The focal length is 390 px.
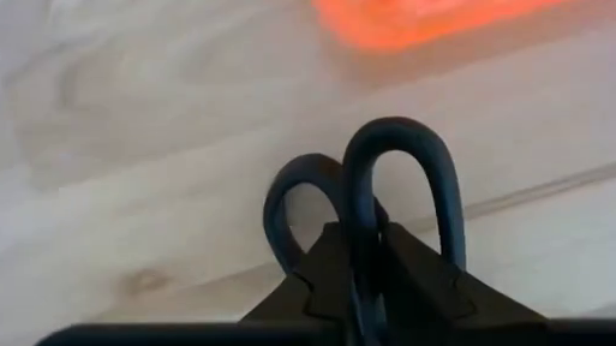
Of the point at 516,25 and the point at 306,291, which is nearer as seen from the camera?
the point at 306,291

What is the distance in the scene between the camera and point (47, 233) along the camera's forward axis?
150 millimetres

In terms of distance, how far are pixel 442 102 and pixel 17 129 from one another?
0.516 ft

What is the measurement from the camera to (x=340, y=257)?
0.269 feet

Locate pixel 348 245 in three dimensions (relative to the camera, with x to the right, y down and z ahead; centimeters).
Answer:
(1.0, 1.7, 9.0)

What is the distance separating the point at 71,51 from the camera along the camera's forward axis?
14.5 cm

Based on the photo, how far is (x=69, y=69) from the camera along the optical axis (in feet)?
0.48

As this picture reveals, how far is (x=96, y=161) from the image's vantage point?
14.7 centimetres

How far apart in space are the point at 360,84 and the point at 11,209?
0.14m

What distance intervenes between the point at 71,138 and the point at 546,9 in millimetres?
177

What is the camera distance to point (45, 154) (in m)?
0.15

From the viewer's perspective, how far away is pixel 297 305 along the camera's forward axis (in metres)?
0.06

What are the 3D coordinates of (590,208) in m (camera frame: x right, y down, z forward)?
(0.100, 0.013, 0.133)

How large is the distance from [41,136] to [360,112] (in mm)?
119

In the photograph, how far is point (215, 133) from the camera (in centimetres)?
14.3

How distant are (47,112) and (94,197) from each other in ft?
0.12

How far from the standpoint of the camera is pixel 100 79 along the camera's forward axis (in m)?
0.14

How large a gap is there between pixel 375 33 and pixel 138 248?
0.12 m

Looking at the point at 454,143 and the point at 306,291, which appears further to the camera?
the point at 454,143

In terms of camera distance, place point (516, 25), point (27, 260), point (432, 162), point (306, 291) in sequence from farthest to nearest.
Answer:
1. point (27, 260)
2. point (516, 25)
3. point (432, 162)
4. point (306, 291)

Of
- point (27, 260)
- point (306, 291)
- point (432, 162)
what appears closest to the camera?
point (306, 291)

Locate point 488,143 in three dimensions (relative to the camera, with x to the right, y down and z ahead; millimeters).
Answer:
(64, -10, 135)

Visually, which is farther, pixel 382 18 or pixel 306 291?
pixel 382 18
